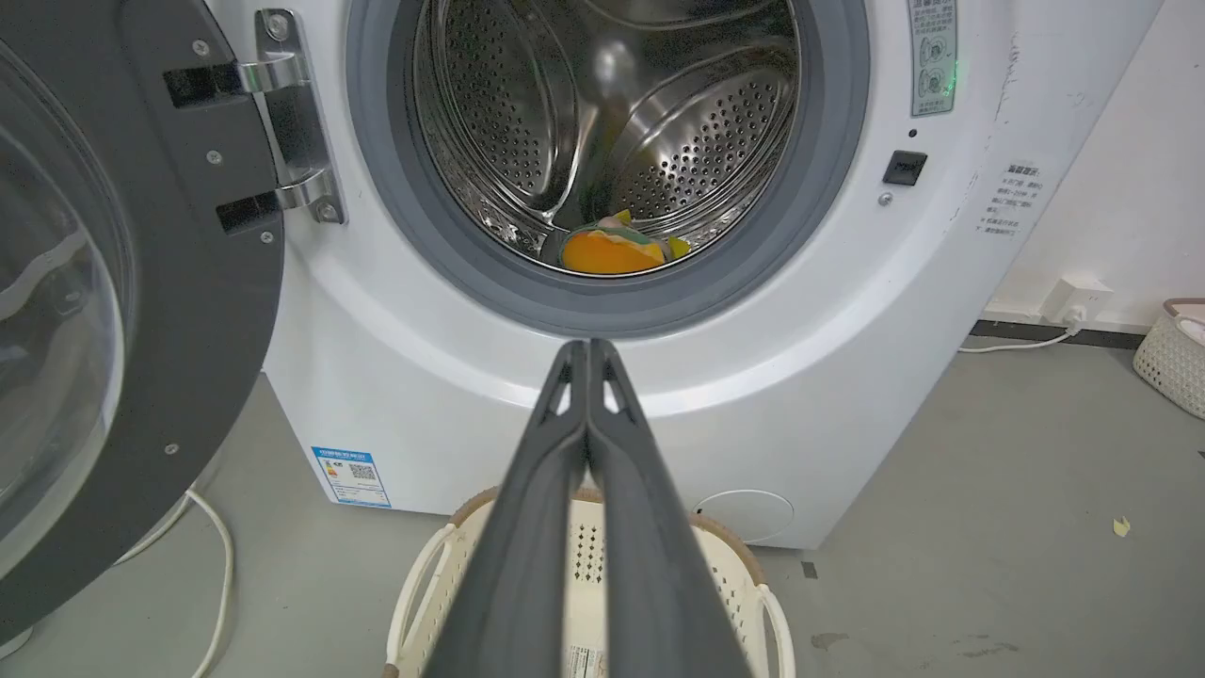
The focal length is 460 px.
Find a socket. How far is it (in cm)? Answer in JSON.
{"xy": [1081, 290], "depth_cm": 86.4}
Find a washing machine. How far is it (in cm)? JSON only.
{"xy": [307, 170], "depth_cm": 32.9}
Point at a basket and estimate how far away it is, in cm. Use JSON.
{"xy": [742, 589], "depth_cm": 42.1}
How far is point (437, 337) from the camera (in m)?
0.421
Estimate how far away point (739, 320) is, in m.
0.385
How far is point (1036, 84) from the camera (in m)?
0.248
